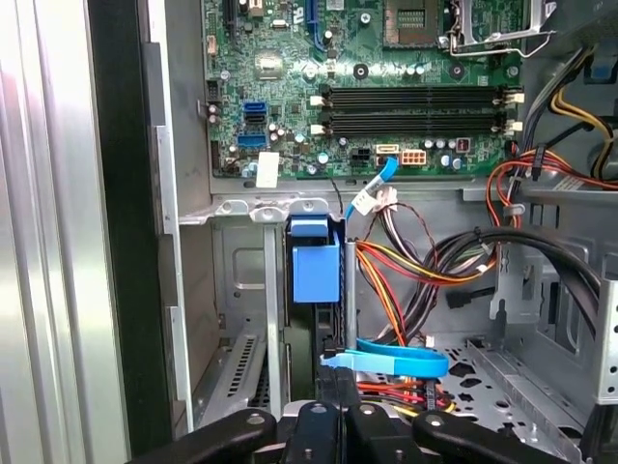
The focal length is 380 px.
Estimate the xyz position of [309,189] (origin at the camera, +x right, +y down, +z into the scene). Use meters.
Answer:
(0.000, -0.039, 0.317)

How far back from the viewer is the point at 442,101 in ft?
0.975

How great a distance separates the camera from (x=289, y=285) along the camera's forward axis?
17.9cm

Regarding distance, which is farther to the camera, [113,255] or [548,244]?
[548,244]

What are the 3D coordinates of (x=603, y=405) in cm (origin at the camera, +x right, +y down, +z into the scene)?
(15.6, 8.9, 20.1)

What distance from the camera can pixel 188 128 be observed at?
0.862 feet

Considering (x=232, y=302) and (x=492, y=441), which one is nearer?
(x=492, y=441)

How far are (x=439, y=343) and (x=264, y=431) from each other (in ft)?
0.923

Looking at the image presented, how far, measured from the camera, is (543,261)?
0.277 meters

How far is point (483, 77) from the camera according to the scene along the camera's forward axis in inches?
11.75

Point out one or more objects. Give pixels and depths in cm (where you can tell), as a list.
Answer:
- disk [317, 272]: 17.6 cm
- flat blue data cable [400, 360]
- green motherboard [367, 86]: 29.8 cm

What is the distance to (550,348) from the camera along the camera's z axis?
0.270 m

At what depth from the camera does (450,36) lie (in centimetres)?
29.2

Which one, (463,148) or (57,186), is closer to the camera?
(463,148)

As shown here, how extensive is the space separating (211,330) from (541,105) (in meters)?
0.310

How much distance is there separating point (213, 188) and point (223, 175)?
0.050 ft

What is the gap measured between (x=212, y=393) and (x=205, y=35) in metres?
0.261

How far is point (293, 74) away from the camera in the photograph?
11.70 inches
